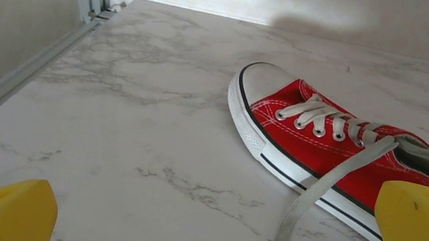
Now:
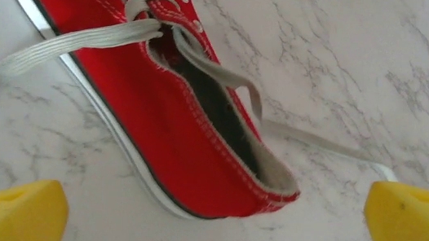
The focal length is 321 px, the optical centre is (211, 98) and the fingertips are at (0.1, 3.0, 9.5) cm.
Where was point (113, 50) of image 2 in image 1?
[371, 165]
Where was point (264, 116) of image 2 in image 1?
out of view
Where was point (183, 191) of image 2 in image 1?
out of view
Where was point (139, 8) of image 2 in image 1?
[374, 135]
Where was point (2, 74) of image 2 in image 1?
[295, 214]
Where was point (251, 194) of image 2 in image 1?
out of view
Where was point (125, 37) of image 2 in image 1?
[379, 151]
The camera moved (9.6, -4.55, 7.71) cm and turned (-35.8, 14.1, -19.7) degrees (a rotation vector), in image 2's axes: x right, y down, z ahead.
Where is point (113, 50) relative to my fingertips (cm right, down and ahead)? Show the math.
In image 1: (371, 165)
Lens distortion: small
Corrected for the turn = (371, 165) rotated by (35.8, -14.1, 19.7) degrees = (288, -2)
Parallax in x = 288 - 113 = 175 px
Pixels from centre = 288 - 211 = 77 px
Depth = (focal length * move right - pixels from centre * move ahead) / parallax = (321 * 9.6 - 77 * 7.71) / 175 = (3081.6 - 593.67) / 175 = 2487.93 / 175 = 14.2 cm
Right of the camera = (x - centre x) * depth / focal length = (113 - 211) * 14.2 / 321 = -4.3 cm
Down from the camera = (y - centre y) * depth / focal length = (50 - 98) * 14.2 / 321 = -2.1 cm
From the fingertips = (right, down, depth) - fingertips = (-4.3, -2.1, 14.2) - (0.1, 3.0, 9.5) = (-4.4, -5.1, 4.7) cm
Is that point where the fingertips would close? no
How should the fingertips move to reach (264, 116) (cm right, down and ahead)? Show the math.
In image 1: out of view, so can't triangulate
Depth: about 24.2 cm
Right of the camera = (x - centre x) * depth / focal length = (264 - 211) * 24.2 / 321 = 4.0 cm
Down from the camera = (y - centre y) * depth / focal length = (116 - 98) * 24.2 / 321 = 1.4 cm
From the fingertips = (right, down, depth) - fingertips = (4.0, 1.4, 24.2) - (0.1, 3.0, 9.5) = (3.9, -1.6, 14.7) cm
Is that point where the fingertips would close? no
